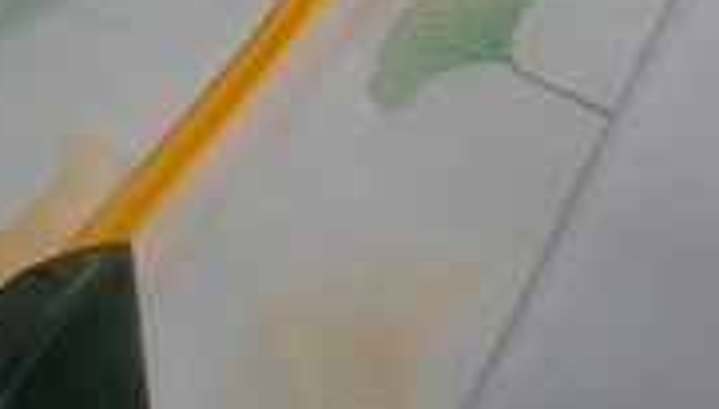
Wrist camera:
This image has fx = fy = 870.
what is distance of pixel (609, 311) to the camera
I'd estimate 15.0 centimeters.

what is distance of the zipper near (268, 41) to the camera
I'd estimate 21.8 centimeters.

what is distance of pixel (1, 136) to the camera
I'd estimate 21.3 centimeters.

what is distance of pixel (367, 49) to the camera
I'd estimate 20.9 centimeters.

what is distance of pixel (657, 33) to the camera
I'd estimate 19.3 centimeters.

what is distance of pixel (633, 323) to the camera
I'd estimate 14.7 centimeters.

